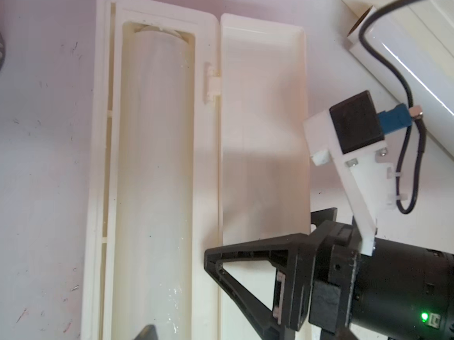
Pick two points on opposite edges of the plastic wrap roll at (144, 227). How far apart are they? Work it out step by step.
Real span ≈ 5.7 cm
Edge pixels: (115, 227), (191, 228)
Apparent span = √((191 − 115)² + (228 − 227)²) = 76 px
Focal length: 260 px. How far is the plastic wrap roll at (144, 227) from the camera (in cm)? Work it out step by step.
Depth = focal length × real span ÷ apparent span = 260 × 5.7 ÷ 76 = 19.5 cm
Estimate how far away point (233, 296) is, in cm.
17.5
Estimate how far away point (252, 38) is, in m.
0.226
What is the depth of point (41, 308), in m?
0.229
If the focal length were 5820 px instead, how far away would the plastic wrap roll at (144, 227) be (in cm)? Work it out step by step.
Depth = focal length × real span ÷ apparent span = 5820 × 5.7 ÷ 76 = 436.5 cm
